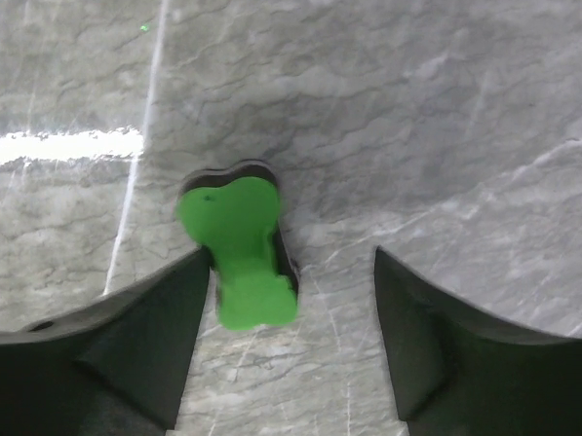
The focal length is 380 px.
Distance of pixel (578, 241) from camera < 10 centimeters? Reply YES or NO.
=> NO
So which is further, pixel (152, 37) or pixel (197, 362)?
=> pixel (197, 362)
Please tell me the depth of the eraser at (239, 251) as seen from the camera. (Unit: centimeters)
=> 13.6 centimeters
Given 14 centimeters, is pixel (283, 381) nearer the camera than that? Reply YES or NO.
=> NO
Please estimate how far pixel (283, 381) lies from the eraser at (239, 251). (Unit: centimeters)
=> 12.5 centimeters
